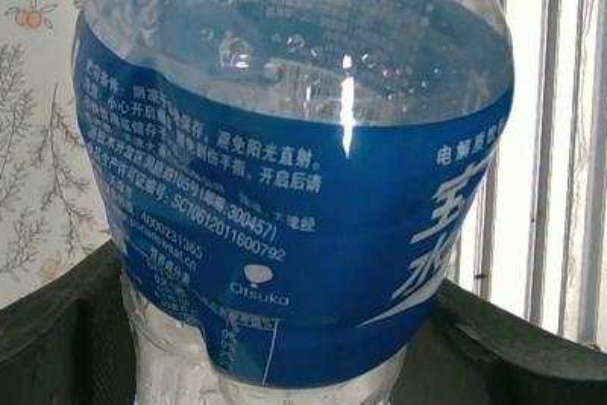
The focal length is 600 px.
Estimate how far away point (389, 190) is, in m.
0.066
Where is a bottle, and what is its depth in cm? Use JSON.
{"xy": [293, 67], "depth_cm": 6.5}
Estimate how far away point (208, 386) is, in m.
0.106
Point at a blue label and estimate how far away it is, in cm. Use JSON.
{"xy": [293, 237], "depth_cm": 6.9}
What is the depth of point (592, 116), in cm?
33.3
